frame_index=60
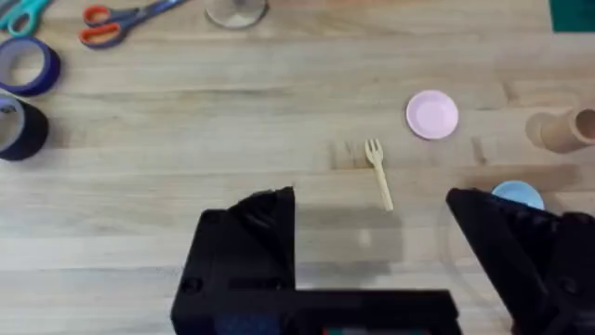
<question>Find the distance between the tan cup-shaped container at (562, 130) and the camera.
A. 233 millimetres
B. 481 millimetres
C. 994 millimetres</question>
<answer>B</answer>
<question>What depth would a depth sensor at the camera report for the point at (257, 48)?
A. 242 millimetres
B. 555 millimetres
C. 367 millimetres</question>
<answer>B</answer>
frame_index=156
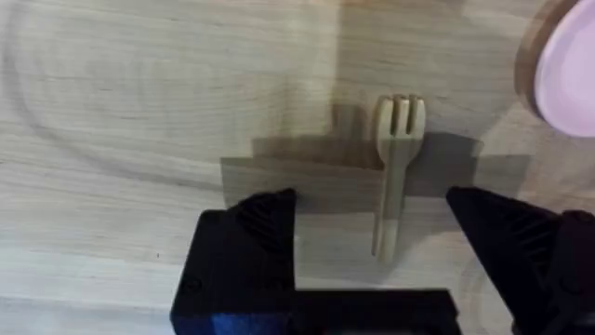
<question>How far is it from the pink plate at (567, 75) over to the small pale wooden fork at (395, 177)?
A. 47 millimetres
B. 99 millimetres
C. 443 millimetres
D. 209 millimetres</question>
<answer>B</answer>
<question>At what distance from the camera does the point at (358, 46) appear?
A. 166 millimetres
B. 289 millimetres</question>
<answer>A</answer>
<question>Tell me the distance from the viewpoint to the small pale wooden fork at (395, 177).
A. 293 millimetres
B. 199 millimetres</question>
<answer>B</answer>
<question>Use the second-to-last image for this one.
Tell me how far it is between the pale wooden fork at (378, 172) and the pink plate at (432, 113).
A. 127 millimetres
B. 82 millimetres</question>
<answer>A</answer>
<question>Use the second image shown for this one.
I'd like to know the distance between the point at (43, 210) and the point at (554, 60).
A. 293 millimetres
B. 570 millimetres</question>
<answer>A</answer>
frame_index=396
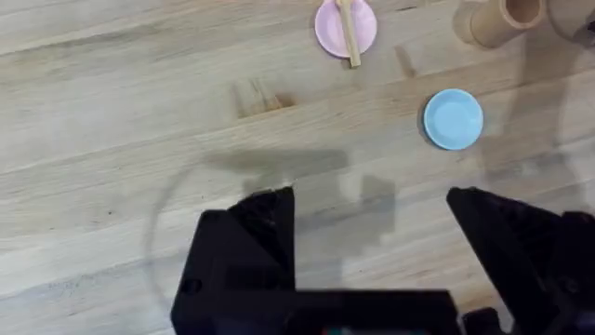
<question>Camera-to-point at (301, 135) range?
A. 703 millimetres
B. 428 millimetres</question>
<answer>B</answer>
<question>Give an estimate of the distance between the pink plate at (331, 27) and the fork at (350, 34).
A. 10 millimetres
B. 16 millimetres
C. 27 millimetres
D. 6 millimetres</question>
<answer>C</answer>
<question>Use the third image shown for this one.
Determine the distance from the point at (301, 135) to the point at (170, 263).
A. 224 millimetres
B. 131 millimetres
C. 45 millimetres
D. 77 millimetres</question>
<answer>A</answer>
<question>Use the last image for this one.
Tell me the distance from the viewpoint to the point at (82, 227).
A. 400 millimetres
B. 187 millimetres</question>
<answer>A</answer>
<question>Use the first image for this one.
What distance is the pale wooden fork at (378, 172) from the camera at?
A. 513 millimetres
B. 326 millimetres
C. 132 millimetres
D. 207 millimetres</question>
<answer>A</answer>
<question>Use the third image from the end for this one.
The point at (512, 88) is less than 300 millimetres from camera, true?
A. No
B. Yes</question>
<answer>A</answer>
